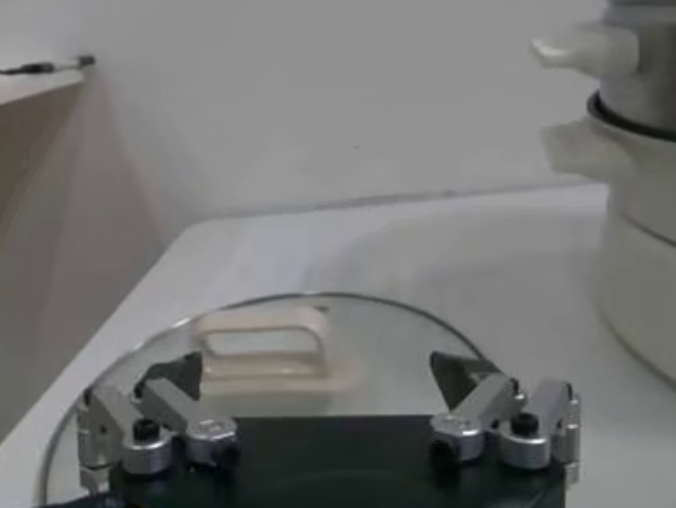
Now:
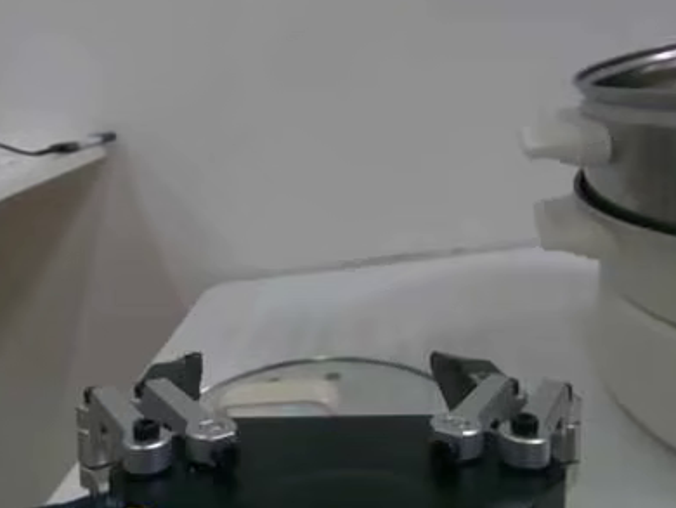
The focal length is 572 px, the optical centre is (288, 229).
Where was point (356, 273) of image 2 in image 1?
[344, 213]
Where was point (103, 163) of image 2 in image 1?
[79, 89]
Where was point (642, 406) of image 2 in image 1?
[647, 341]
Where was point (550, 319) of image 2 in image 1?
[546, 260]
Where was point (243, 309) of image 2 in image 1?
[225, 246]
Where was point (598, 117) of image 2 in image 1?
[624, 23]
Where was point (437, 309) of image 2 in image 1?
[429, 249]
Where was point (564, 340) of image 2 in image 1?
[561, 280]
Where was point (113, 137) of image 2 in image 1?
[91, 61]
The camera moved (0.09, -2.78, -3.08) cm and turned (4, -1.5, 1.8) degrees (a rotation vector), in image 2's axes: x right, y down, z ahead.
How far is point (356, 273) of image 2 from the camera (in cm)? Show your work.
In image 1: (344, 213)
Lens distortion: small
Without the rotation = (344, 213) rotated by (-4, 1.5, -1.8) degrees = (359, 251)
Disparity in y = 251 - 273 = -22 px
Pixels from centre = 251 - 229 = 22 px
Depth = (focal length * move down - pixels from centre * move ahead) / disparity = (572 * (-2.78) - 22 * (-3.08)) / (-22) = (-1590.16 - (-67.76)) / (-22) = -1522.4 / (-22) = 69.2 cm
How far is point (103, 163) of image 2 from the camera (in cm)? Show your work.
In image 1: (79, 89)
Lens distortion: small
Without the rotation = (79, 89) rotated by (-4, 1.5, -1.8) degrees = (95, 138)
Disparity in y = 138 - 163 = -25 px
Pixels from centre = 138 - 229 = -91 px
Depth = (focal length * move down - pixels from centre * move ahead) / disparity = (572 * (-2.78) - (-91) * (-3.08)) / (-25) = (-1590.16 - 280.28) / (-25) = -1870.44 / (-25) = 74.8 cm
